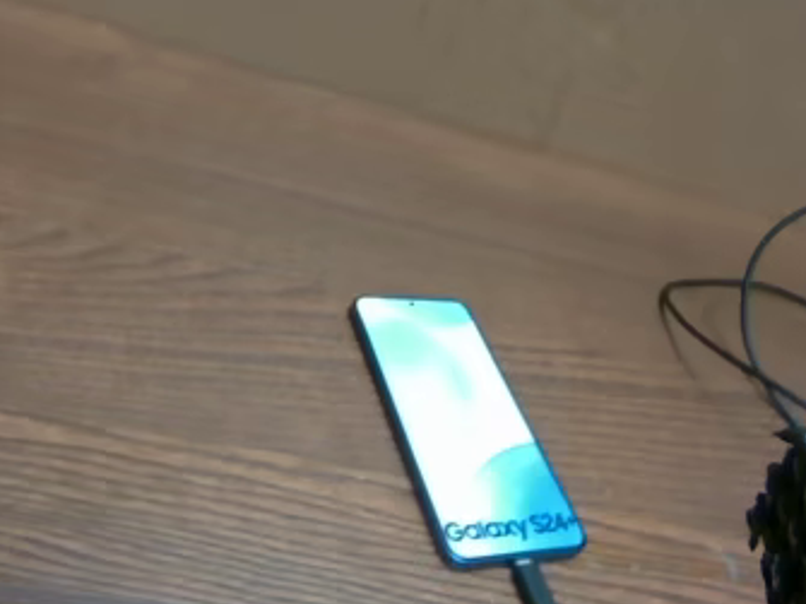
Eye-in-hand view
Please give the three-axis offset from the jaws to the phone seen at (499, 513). 7.3cm right, 20.1cm down and 18.6cm forward in the gripper frame.
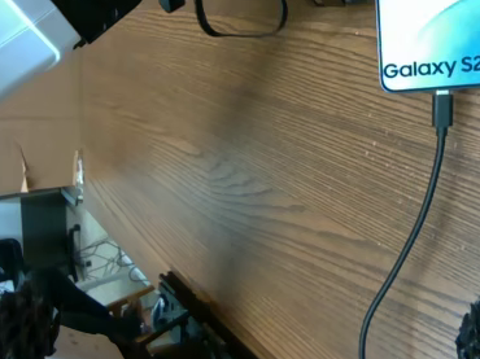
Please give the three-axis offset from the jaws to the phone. 11.1cm right, 5.0cm up and 21.5cm forward in the gripper frame.
